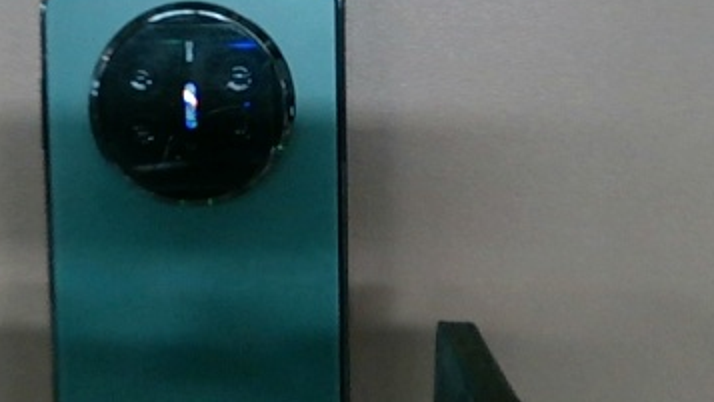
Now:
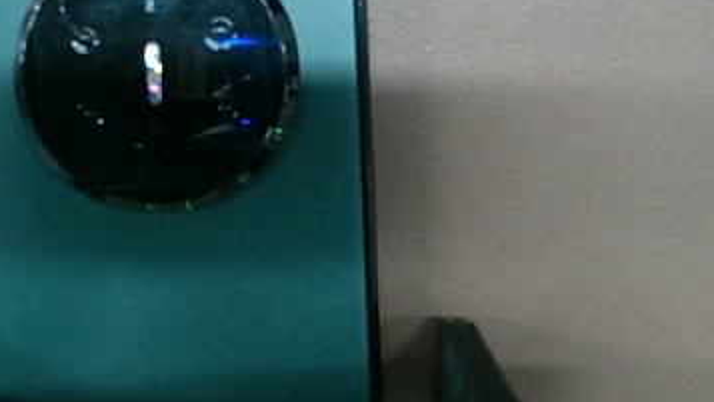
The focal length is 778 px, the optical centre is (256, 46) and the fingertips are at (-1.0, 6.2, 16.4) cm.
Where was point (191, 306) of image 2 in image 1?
[209, 277]
